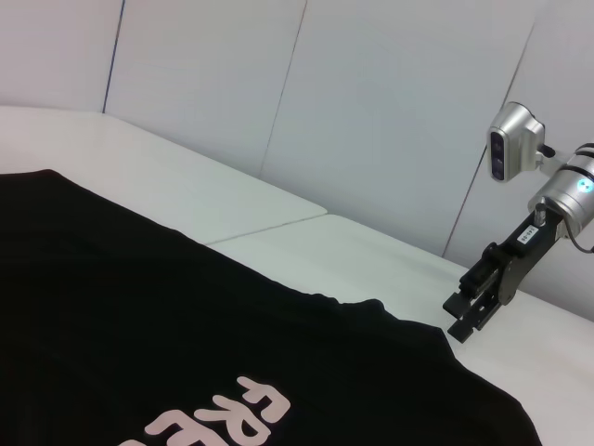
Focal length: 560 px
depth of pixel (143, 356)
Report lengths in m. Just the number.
0.403
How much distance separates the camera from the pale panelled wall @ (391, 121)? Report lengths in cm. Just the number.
89.5
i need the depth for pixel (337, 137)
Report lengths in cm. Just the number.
93.7
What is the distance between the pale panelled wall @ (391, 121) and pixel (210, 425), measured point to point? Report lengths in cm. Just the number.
64.7
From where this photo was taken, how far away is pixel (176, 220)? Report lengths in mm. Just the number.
684
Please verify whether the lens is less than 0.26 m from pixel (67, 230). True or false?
False.
